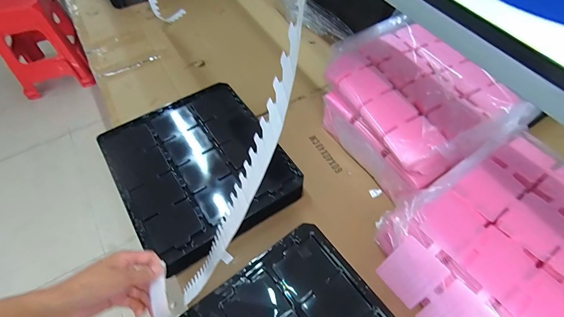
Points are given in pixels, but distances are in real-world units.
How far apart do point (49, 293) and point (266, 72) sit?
0.889 metres

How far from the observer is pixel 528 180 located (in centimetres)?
55.0

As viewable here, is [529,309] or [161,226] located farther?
[161,226]

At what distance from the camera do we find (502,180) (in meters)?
0.537

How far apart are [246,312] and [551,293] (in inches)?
17.61

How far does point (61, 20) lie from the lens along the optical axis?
5.964 feet

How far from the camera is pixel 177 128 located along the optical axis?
0.756 metres

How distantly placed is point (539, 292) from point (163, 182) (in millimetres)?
668

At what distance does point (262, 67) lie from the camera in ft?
3.609

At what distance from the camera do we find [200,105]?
81.0cm

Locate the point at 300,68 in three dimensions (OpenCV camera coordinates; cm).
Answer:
(6.3, -30.0, 108.0)

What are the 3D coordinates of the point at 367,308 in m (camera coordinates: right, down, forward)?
(0.142, 0.251, 0.538)

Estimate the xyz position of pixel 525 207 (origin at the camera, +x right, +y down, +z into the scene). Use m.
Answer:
(0.389, 0.079, 0.516)

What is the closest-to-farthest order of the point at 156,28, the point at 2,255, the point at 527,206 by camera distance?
the point at 527,206 < the point at 156,28 < the point at 2,255

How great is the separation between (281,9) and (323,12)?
0.153 m

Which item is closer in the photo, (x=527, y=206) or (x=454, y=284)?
(x=454, y=284)

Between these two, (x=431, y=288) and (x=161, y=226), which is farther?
(x=161, y=226)

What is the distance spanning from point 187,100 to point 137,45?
0.396 meters

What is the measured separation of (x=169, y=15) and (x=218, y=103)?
20.93 inches

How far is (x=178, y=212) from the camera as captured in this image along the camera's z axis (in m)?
0.652

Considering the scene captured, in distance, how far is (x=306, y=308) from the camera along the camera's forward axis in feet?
1.777

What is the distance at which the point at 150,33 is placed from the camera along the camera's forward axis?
1072mm

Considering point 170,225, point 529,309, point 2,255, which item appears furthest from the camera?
point 2,255
